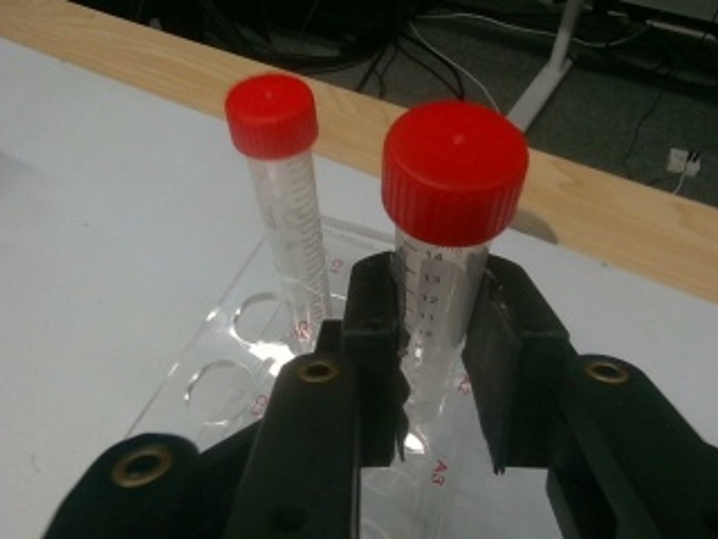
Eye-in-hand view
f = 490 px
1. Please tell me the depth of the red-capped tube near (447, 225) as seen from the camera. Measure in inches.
2.2
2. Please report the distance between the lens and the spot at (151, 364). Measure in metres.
0.214
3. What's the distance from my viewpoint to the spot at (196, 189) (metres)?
0.282
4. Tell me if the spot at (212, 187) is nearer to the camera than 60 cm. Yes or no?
yes
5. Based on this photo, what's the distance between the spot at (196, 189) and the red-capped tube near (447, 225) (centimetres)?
25.2
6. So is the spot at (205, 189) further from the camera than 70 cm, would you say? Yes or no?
no
